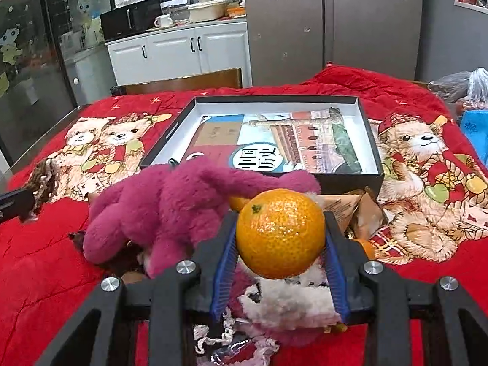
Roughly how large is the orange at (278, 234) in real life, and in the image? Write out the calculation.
Real size ≈ 3.6 cm
Endpoints: (235, 234), (324, 234)
Size in pixels = 324 − 235 = 89 px
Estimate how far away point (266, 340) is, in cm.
16.1
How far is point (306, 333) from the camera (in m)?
0.160
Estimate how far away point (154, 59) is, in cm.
178.4
